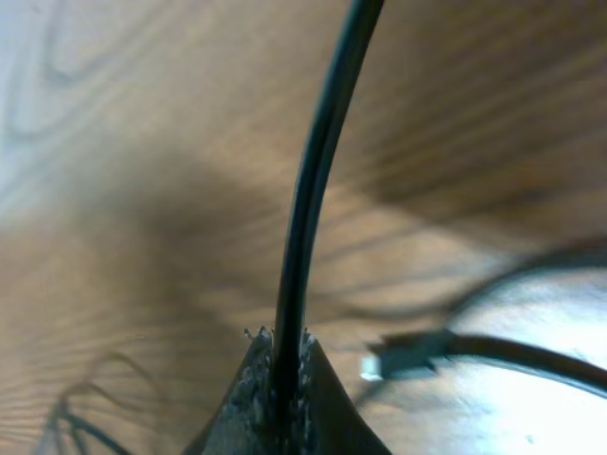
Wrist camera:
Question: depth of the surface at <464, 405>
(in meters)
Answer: 0.141 m.

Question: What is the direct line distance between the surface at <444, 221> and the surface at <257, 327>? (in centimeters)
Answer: 9.8 cm.

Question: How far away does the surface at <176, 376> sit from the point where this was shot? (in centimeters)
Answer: 23.1 cm.

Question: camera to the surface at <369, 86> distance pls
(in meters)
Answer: 0.143 m.

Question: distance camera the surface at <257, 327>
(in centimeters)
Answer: 18.9 cm.

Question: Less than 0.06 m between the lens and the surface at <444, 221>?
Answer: No.

